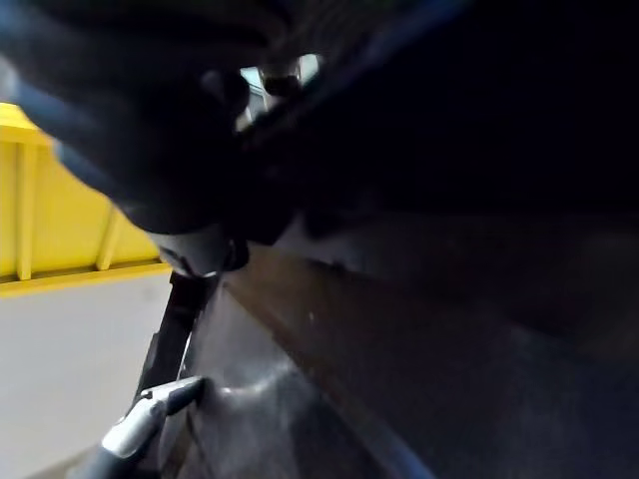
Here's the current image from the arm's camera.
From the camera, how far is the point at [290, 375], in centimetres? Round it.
Approx. 12 cm.

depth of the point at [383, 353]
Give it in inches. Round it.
Approx. 3 in.

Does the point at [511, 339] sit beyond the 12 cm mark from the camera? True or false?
False.

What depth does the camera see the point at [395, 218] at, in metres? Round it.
Approx. 0.10 m.

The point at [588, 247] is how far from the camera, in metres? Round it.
Approx. 0.06 m.

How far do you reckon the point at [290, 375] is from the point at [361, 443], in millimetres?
Approx. 36 mm.

